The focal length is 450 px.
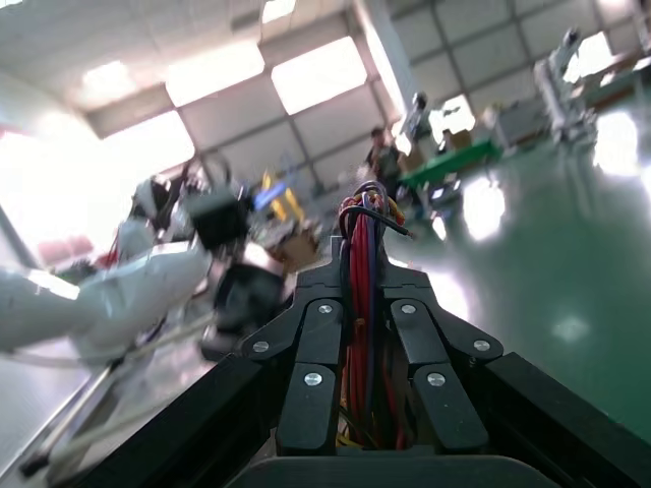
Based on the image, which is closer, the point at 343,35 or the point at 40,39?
the point at 40,39

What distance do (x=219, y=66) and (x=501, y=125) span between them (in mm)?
3566

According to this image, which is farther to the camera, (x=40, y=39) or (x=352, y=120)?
(x=352, y=120)

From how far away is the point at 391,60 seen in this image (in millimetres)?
5055

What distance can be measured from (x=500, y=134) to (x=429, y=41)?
1.47m

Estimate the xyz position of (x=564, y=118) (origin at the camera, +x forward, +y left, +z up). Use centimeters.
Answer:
(513.5, -277.1, 145.9)

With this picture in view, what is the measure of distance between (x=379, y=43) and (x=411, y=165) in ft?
4.96

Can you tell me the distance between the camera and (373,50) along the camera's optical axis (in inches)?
204.83

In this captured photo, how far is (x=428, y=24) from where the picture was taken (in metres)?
5.38

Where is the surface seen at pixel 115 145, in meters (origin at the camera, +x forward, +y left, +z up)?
(5.151, 2.444, 1.139)

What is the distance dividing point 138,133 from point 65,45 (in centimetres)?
129.2

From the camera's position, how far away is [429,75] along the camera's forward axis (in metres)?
5.48

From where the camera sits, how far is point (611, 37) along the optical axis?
5.58m

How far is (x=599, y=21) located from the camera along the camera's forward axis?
554.4 cm

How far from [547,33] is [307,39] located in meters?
3.02

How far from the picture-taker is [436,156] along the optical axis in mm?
4883

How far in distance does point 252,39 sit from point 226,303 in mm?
5311

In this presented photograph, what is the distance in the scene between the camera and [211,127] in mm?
5209

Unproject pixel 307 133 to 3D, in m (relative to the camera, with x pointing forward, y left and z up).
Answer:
(5.341, 0.215, 1.322)

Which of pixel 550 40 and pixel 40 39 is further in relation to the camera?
pixel 550 40

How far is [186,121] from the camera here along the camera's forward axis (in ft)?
16.98
